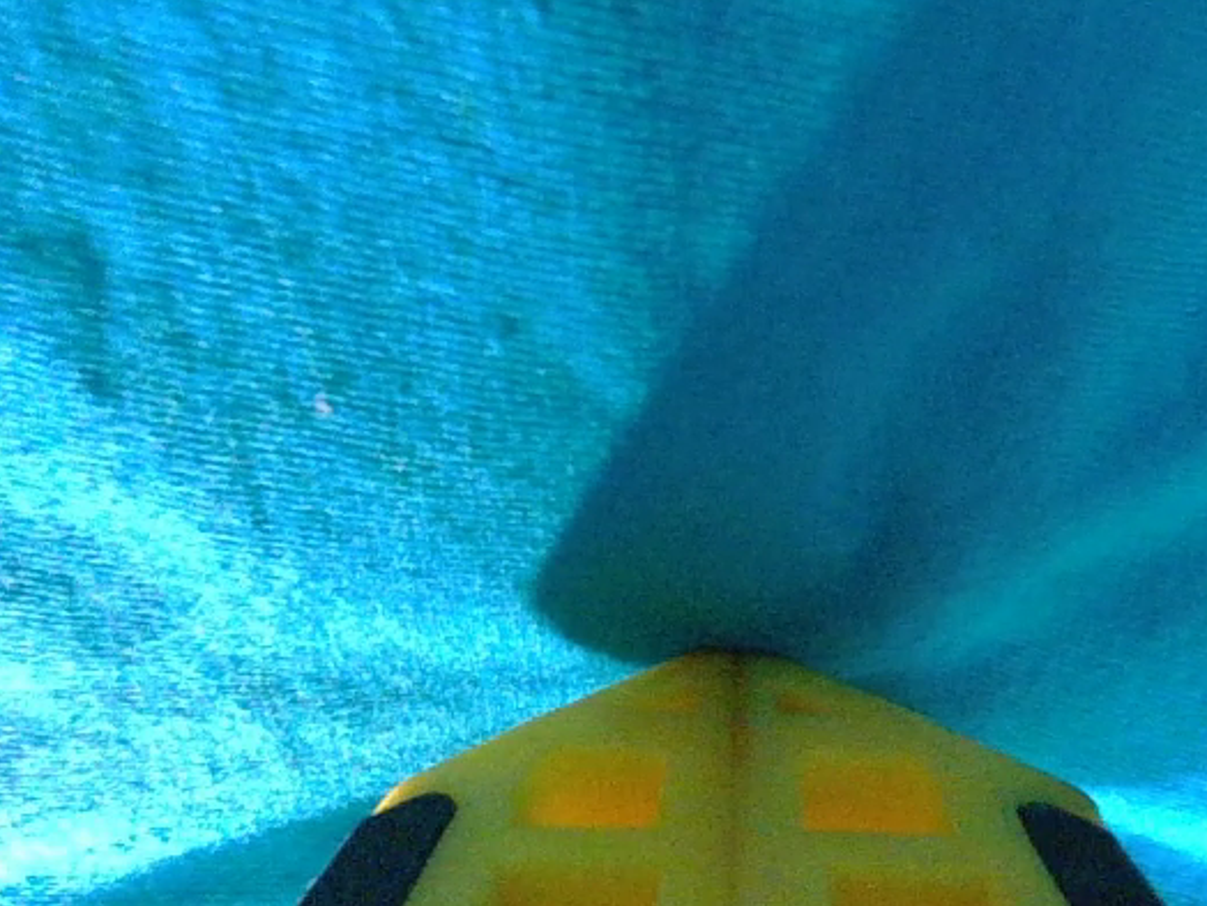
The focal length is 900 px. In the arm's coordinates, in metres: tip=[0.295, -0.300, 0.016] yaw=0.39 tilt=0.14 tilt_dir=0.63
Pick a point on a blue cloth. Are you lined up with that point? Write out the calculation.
Blue cloth: pixel (565, 254)
Going straight down, the gripper lands at: (729, 685)
Offset right in the image ≈ -0.013 m
Offset up in the image ≈ 0.050 m
Image right, in the arm's axes = (cos(yaw), sin(yaw)) = (cos(0.39), sin(0.39)) = (0.925, 0.380)
Image up, in the arm's axes = (-sin(yaw), cos(yaw)) = (-0.380, 0.925)
Move = offset right × image right + offset up × image up = -0.013 × (0.925, 0.380) + 0.050 × (-0.380, 0.925) = (-0.031, 0.041) m
New position = tip + move = (0.295, -0.300) + (-0.031, 0.041) = (0.264, -0.259) m
Distance to move = √((-0.031)² + 0.041²) = 0.051 m
Lined up (within 0.02 m)? 0.051 ≥ 0.02, so no
